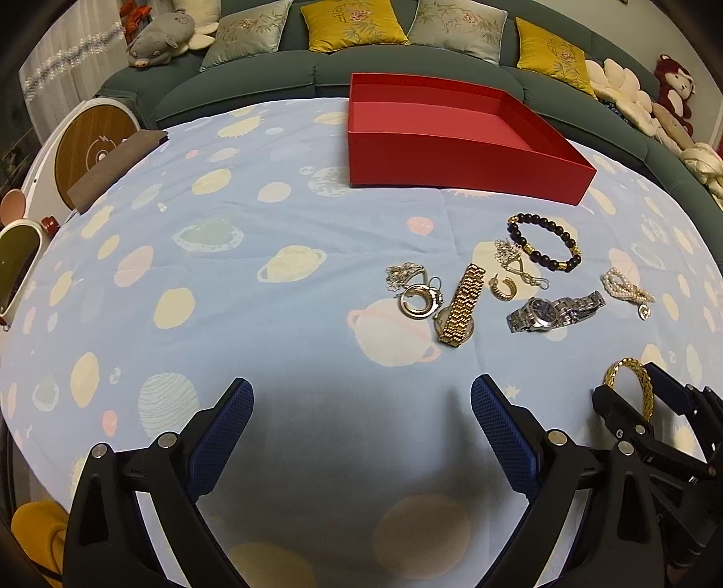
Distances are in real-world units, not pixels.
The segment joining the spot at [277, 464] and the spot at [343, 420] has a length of 4 cm.
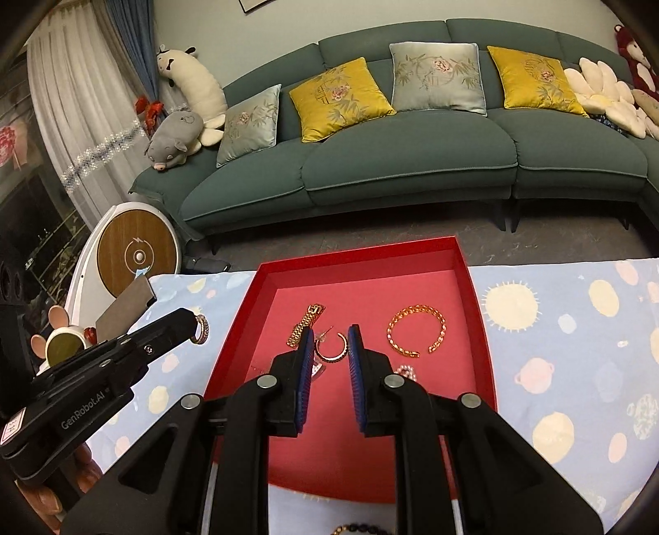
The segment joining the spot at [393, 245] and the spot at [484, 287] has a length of 11 cm.
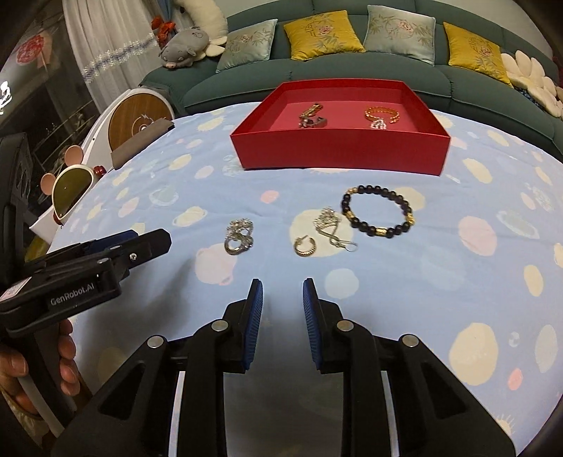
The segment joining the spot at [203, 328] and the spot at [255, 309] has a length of 3 cm.
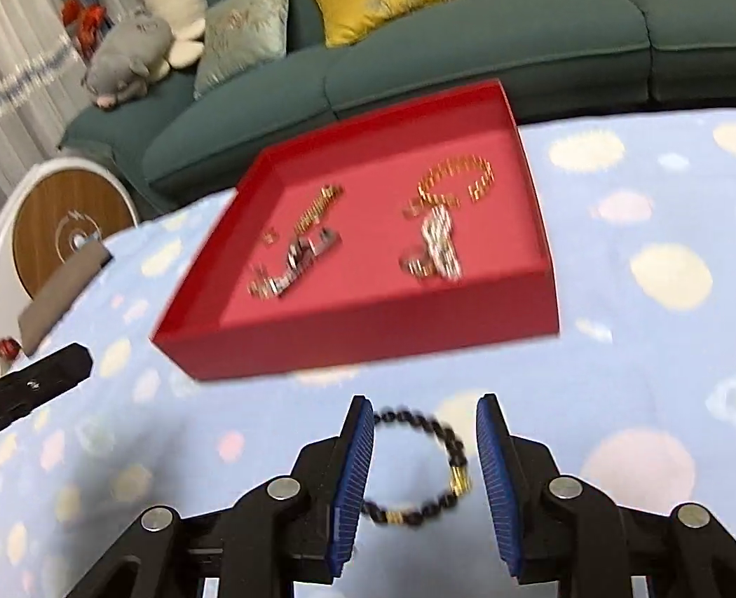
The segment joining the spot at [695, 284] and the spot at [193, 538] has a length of 23 cm.
